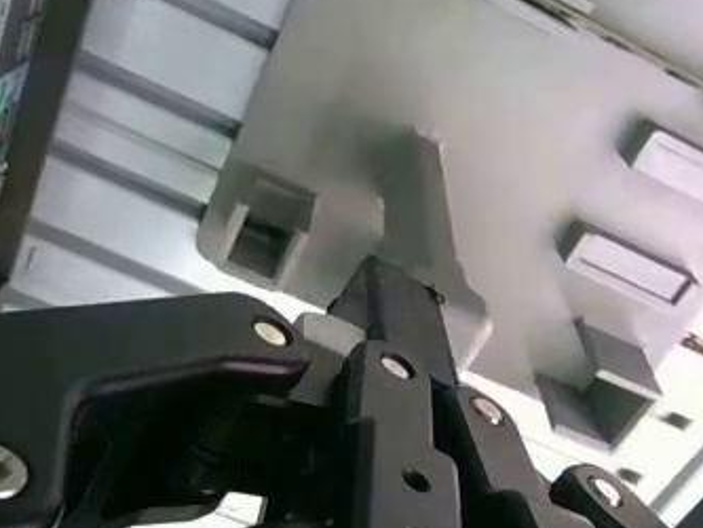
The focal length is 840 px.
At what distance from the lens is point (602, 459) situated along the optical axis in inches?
16.58

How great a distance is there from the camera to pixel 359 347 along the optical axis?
0.421 feet

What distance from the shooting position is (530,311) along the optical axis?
377 mm

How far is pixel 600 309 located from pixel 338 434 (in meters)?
0.289

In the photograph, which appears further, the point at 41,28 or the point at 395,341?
the point at 41,28

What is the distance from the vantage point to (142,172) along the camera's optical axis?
0.359 metres

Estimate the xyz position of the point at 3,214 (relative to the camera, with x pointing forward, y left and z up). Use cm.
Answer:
(34.7, 14.5, 2.0)

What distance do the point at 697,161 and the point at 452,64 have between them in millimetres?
103

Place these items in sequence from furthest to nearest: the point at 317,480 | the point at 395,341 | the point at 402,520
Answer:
the point at 395,341 → the point at 317,480 → the point at 402,520

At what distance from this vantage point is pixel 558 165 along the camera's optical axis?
0.347m

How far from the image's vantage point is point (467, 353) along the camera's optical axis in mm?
224

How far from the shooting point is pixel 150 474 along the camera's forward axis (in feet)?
0.355

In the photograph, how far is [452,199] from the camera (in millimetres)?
354

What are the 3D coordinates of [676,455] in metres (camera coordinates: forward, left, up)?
(0.420, -0.165, -0.097)

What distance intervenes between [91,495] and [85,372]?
0.063 ft

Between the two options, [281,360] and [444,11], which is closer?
[281,360]

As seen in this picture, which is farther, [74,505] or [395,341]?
[395,341]

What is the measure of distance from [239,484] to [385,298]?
50mm

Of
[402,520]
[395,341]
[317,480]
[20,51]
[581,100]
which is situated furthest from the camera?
[581,100]

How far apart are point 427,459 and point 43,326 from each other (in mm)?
48

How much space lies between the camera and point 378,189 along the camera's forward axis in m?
0.353

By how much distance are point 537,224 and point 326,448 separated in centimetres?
26.1

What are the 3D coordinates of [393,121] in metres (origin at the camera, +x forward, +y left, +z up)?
(0.341, -0.017, 0.056)
